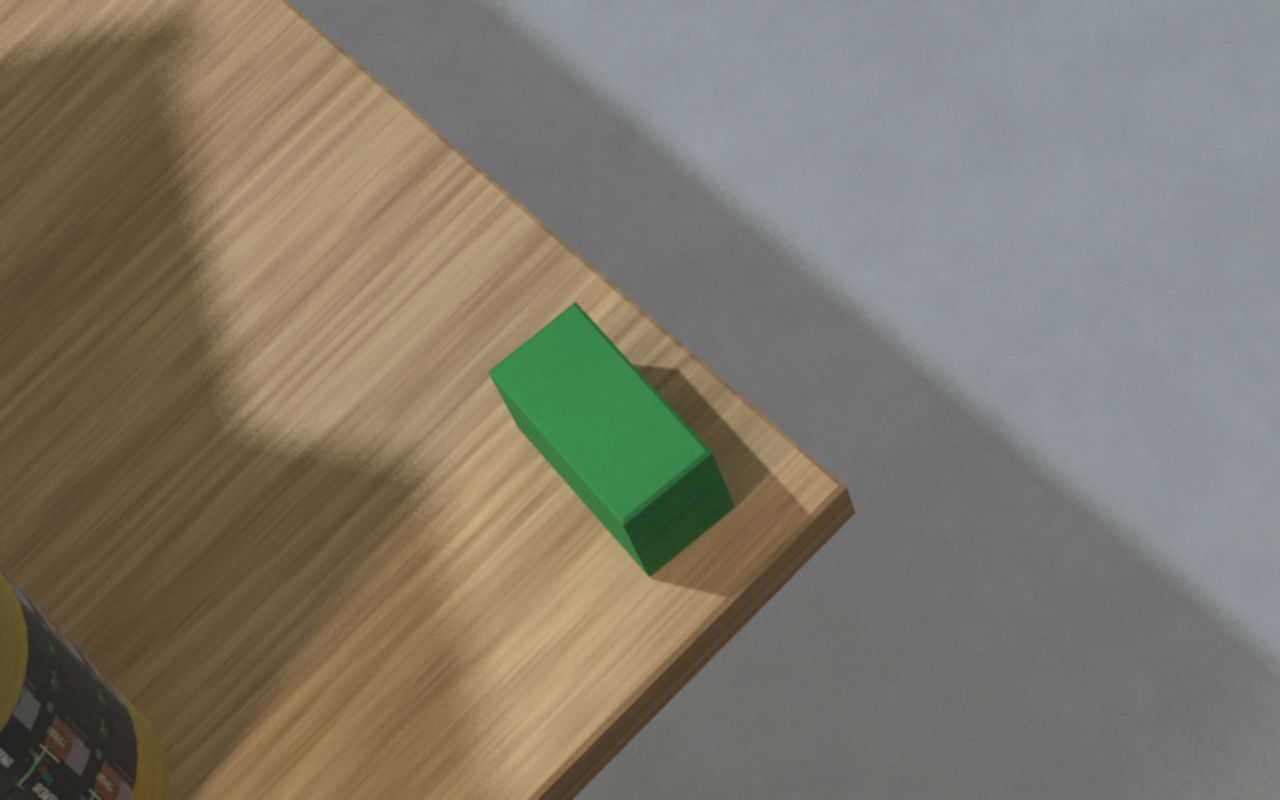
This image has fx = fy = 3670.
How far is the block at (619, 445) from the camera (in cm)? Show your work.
Physical size: about 9.1 cm
Edge pixels: (527, 340), (699, 536)
Apparent size = sqrt((699 - 527)^2 + (536 - 340)^2) = 261 px
Distance = focal length * physical size / apparent size = 3670 * 9.1 / 261 = 128.0 cm
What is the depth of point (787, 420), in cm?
221.7
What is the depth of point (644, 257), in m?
2.27
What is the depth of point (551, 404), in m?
1.25
